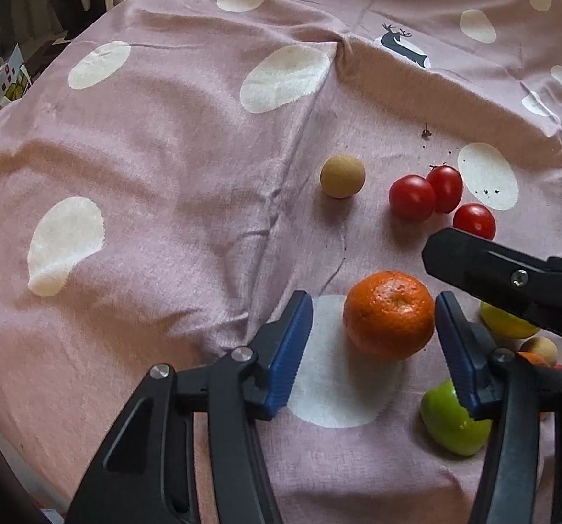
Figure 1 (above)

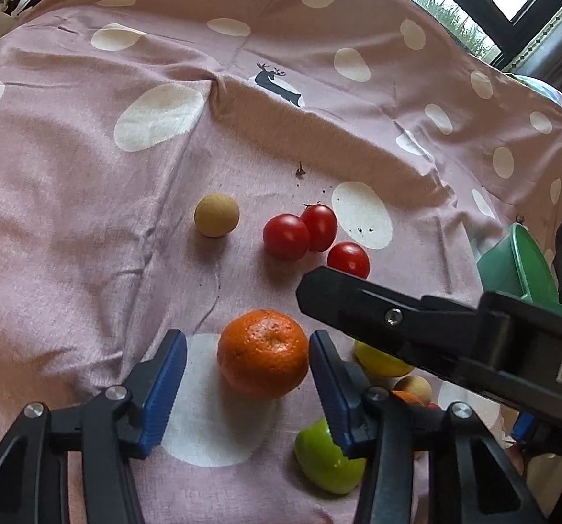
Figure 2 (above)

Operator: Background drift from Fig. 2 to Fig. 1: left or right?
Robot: right
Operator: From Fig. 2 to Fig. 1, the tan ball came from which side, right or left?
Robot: left
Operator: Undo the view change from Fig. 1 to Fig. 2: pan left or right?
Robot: left
